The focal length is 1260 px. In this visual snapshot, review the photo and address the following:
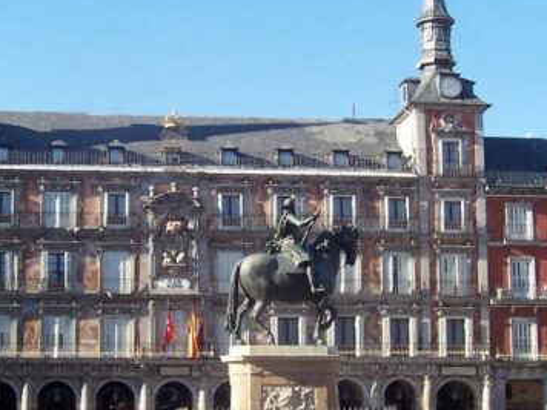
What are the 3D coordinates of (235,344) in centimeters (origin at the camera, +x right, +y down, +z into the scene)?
(-95, 353, 3181)

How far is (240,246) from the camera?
66704 mm

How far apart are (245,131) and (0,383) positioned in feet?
64.8

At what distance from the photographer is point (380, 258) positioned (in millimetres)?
67585

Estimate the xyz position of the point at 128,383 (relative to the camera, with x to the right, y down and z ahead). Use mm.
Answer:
(-7489, 9198, 64760)

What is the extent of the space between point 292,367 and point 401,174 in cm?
3982

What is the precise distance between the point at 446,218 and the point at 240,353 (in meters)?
39.9

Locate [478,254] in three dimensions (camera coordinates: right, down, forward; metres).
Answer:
(10.96, 2.64, 68.14)

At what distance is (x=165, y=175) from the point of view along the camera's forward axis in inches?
2618

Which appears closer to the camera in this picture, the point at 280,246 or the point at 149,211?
the point at 280,246

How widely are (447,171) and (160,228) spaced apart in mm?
15853

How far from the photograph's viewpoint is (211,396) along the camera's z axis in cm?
6506

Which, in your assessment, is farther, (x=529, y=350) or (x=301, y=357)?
(x=529, y=350)

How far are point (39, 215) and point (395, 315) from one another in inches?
767

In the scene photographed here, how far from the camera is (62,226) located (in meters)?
65.4

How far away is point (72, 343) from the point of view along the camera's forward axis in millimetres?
64624

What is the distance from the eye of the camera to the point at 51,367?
64.1m

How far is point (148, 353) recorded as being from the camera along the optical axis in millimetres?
64784

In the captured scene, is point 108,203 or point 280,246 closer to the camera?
point 280,246

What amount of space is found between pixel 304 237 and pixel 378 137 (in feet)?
139

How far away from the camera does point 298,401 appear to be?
97.0ft
